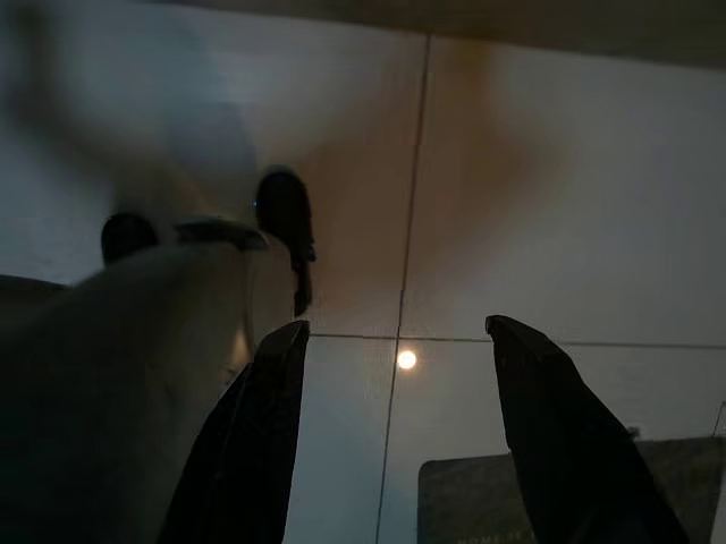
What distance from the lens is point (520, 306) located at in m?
0.659

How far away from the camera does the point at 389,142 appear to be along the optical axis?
1.913ft

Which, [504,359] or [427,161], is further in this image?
[427,161]

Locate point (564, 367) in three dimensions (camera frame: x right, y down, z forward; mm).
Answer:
(37, 19, 83)

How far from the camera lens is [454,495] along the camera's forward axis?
750 millimetres

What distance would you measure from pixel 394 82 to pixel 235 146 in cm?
21.0

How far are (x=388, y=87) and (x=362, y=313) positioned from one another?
297 millimetres

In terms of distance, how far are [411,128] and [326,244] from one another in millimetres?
184

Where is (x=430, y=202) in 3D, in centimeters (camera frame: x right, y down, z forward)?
(9.1, -8.0, 61.5)

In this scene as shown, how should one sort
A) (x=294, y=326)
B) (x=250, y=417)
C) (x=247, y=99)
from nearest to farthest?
(x=250, y=417) → (x=294, y=326) → (x=247, y=99)

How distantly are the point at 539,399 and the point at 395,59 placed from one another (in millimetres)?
548

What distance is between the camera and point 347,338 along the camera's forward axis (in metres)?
0.653

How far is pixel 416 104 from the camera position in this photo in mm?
577

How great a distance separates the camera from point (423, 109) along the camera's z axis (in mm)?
580

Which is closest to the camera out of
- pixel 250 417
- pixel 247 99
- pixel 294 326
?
pixel 250 417

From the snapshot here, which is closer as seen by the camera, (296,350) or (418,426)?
(296,350)

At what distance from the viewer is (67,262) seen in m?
0.576

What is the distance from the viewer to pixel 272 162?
570mm

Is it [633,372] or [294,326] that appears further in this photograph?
[633,372]

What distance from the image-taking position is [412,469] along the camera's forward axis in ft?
2.356

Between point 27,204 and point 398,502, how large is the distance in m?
0.673

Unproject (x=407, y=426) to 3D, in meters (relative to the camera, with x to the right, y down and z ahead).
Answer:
(0.069, 0.252, 0.701)

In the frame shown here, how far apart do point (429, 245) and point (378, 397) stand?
0.242m
